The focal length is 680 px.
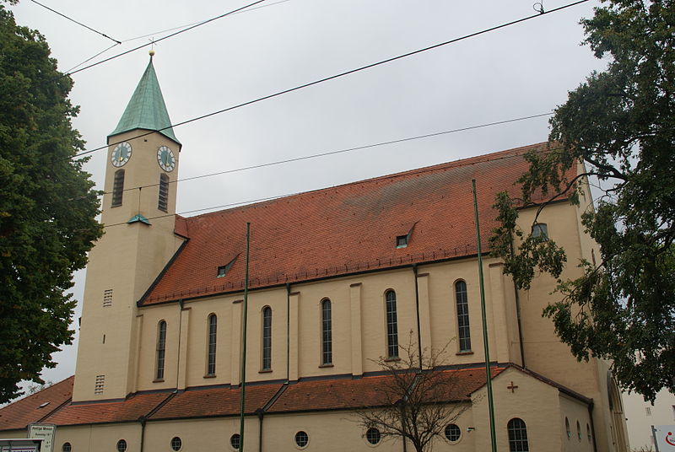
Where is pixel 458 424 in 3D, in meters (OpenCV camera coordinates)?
(4.43, 7.27, 24.91)

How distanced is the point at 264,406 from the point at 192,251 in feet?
42.2

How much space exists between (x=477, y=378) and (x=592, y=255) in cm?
821

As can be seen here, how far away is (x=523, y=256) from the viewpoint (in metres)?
19.7

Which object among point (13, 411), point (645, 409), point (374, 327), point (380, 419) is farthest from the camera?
point (645, 409)

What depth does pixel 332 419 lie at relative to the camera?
27359 millimetres

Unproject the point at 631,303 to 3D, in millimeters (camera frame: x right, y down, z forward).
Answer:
(7703, 2022, 17844)

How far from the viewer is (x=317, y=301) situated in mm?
31828

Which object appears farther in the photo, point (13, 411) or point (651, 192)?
point (13, 411)

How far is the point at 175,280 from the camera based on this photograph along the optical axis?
3741 centimetres

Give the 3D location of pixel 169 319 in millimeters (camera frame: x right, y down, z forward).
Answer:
(-8912, 4936, 36062)

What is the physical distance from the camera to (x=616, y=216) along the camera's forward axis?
17859 mm

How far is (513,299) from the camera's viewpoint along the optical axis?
27828 millimetres

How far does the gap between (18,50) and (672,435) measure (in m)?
29.5

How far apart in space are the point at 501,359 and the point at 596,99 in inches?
470

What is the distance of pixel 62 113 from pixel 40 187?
2699mm

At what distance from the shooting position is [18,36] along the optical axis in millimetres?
19891

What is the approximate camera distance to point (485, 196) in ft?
102

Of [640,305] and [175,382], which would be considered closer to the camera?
[640,305]

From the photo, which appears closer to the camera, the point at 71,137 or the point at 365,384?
the point at 71,137

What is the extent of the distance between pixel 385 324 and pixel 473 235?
5424 mm

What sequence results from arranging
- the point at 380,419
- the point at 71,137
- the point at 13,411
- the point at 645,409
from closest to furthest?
the point at 71,137 → the point at 380,419 → the point at 13,411 → the point at 645,409

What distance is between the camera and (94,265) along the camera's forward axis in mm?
38750
